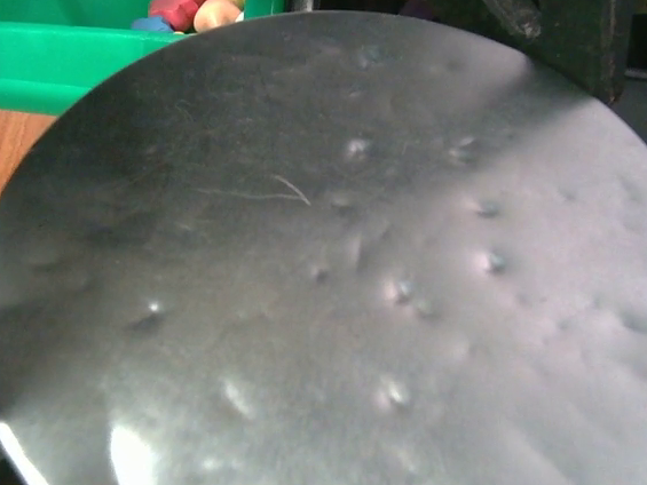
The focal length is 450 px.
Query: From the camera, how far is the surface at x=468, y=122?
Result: 5.9 cm
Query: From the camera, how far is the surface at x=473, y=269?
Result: 4.6 cm
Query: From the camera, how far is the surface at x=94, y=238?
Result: 4.9 cm
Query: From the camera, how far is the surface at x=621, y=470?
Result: 3.5 cm
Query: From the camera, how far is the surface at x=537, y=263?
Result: 4.6 cm
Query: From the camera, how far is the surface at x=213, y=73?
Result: 6.6 cm
